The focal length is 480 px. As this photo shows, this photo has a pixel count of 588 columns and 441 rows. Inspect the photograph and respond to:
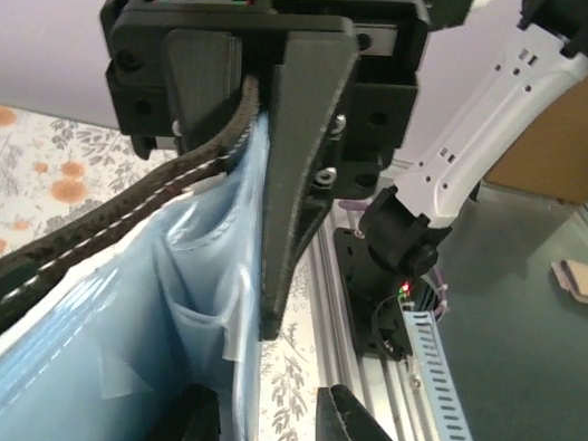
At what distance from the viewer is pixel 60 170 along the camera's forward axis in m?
0.602

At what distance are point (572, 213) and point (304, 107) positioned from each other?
0.981 meters

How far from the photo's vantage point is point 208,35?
5.24 inches

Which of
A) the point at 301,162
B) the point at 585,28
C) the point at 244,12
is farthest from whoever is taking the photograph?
the point at 585,28

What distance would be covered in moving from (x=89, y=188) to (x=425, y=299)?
45.7 centimetres

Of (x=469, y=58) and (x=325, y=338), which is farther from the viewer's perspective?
(x=469, y=58)

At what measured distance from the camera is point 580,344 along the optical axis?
2.254ft

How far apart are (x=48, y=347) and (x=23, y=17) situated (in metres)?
0.736

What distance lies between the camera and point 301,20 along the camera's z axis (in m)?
0.141

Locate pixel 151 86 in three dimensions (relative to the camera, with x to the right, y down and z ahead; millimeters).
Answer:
(-47, -44, 158)

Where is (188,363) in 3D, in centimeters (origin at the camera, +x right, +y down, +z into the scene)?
(-2.2, 3.0, 9.9)

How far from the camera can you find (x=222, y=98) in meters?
0.126

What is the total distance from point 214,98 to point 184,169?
0.105 ft

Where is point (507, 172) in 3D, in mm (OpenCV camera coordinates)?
(384, -86, 905)

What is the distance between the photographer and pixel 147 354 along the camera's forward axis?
0.091m

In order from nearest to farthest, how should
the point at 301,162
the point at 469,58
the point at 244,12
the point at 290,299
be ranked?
the point at 301,162, the point at 244,12, the point at 290,299, the point at 469,58

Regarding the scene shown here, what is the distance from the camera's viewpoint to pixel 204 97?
0.126 m

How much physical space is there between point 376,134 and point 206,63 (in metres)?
0.069

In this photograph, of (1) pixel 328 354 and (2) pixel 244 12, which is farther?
(1) pixel 328 354

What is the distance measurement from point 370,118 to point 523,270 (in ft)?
2.266

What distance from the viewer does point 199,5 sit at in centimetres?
14.7

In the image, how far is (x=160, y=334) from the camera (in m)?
0.094

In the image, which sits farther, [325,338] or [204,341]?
[325,338]
